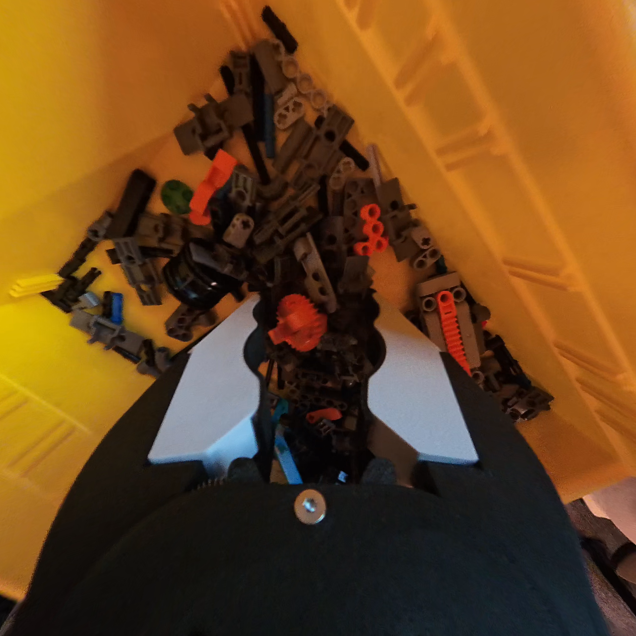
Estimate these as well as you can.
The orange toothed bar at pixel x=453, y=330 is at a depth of 145 millimeters.
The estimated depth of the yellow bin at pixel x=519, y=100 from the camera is 55 millimeters.
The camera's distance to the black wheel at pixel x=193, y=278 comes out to 124 millimeters.
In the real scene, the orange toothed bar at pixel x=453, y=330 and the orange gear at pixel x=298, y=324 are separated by 86 millimeters, point to point.
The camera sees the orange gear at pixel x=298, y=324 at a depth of 116 millimeters.
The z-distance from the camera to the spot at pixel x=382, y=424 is 69 millimeters.
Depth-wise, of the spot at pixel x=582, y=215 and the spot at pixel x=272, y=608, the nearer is the spot at pixel x=272, y=608.
